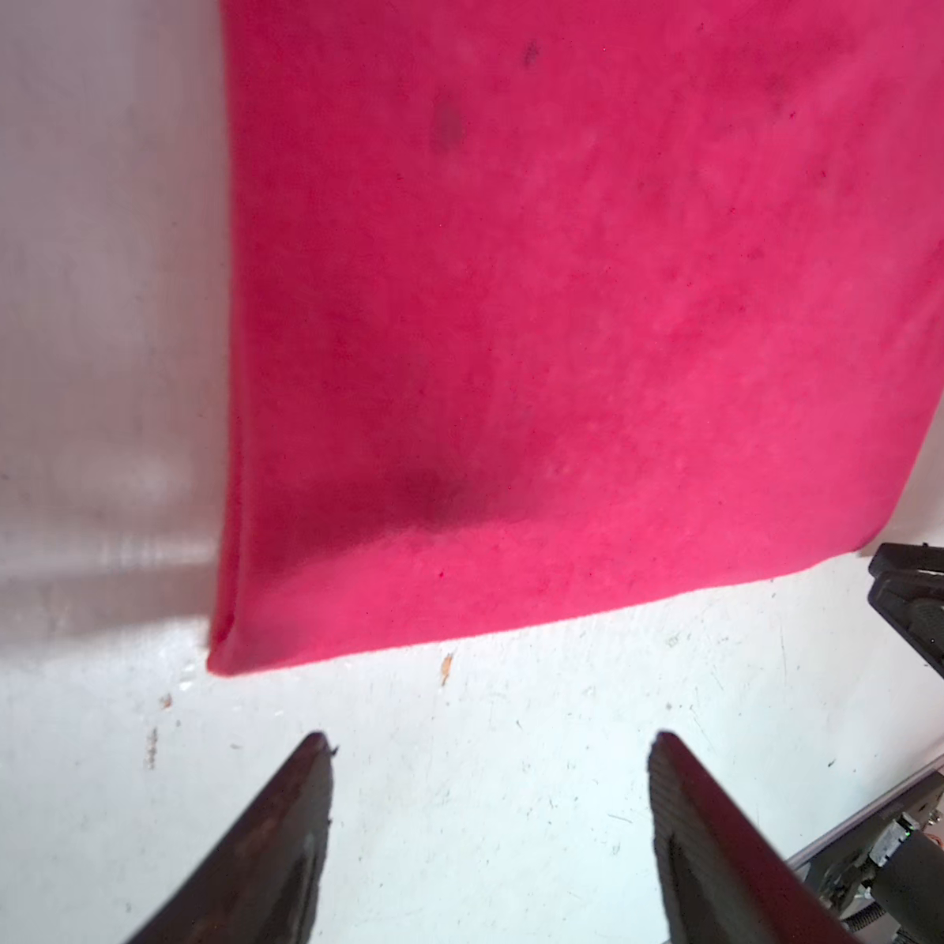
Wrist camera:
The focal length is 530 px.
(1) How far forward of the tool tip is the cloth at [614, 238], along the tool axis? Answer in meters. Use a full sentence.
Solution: The along-axis distance from the fingertips to the cloth works out to 0.054 m.
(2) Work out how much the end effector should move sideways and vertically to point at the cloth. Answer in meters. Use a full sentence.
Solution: Lining up the fingers on the cloth means moving them 0.028 m right and 0.078 m up.
